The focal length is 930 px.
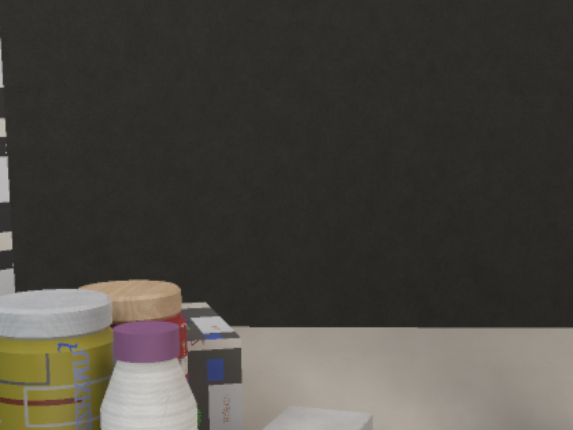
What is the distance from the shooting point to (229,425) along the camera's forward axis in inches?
23.17

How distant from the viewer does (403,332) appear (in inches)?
38.63

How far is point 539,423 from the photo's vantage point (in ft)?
2.197

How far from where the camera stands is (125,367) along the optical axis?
0.405 meters

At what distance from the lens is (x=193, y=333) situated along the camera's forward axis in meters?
0.596

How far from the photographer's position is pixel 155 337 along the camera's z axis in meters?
0.402
